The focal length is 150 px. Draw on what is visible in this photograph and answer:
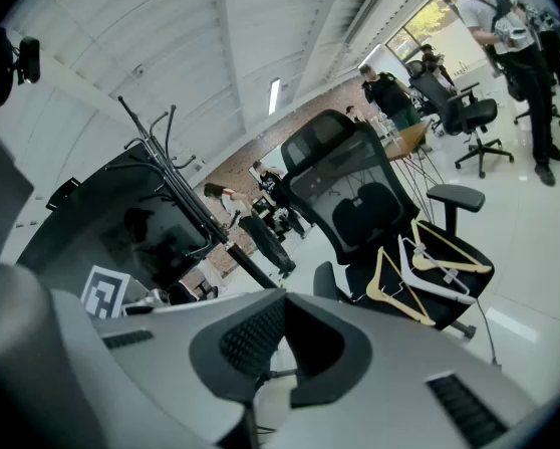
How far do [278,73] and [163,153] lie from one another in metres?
3.430

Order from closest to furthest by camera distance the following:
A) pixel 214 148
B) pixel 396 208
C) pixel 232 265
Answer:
1. pixel 396 208
2. pixel 214 148
3. pixel 232 265

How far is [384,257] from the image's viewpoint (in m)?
0.632

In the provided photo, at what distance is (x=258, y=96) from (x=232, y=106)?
0.689 meters

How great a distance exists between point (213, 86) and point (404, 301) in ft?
10.390

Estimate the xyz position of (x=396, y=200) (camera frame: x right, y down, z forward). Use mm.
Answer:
(557, -105, 608)

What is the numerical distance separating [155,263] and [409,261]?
3.646 ft

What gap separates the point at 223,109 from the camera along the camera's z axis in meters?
2.422

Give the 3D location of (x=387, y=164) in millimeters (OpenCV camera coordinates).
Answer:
(496, -268, 571)

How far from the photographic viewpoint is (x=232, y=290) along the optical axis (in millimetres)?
3083

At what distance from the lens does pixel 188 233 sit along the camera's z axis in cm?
66.1

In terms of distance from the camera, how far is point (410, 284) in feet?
1.388

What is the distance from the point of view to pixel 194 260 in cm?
67.1

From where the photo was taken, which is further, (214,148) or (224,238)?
(214,148)

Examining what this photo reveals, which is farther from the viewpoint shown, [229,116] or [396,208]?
[229,116]

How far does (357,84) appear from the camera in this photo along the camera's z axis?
3702 mm

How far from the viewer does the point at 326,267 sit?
59.7cm

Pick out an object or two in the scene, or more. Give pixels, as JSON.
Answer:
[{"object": "wooden hanger", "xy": [402, 283]}]
